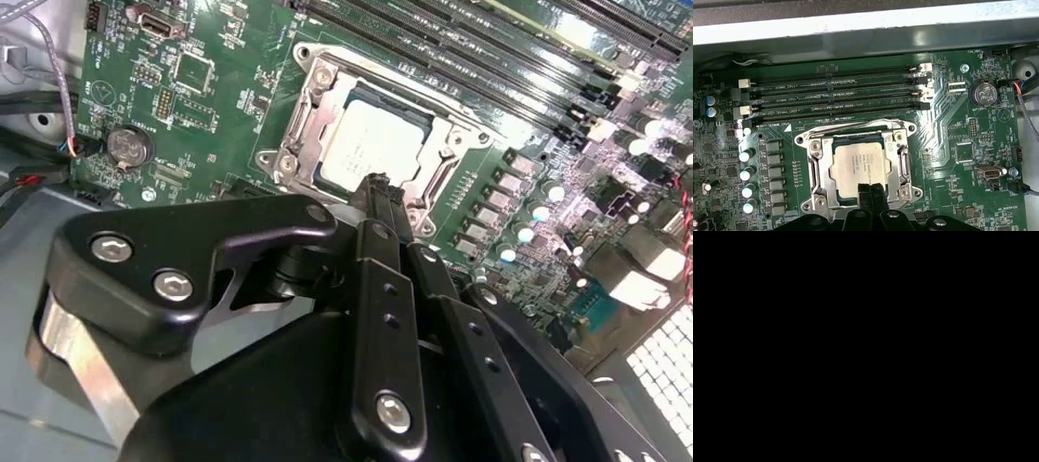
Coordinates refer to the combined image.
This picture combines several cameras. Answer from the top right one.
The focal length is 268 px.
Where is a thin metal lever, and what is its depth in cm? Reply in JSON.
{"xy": [840, 127], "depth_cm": 22.0}
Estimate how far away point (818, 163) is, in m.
0.216
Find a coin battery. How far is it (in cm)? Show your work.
Pixel: (984, 94)
Edge pixels: (969, 94), (997, 94)
Apparent size = 997 − 969 = 28 px
Actual size ≈ 2.4 cm
Distance from the camera = focal length × actual size / apparent size = 268 × 2.4 / 28 = 23.0 cm
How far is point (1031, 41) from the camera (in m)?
0.220
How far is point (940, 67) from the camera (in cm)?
23.0
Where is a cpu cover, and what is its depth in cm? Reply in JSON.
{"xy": [904, 163], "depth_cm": 22.0}
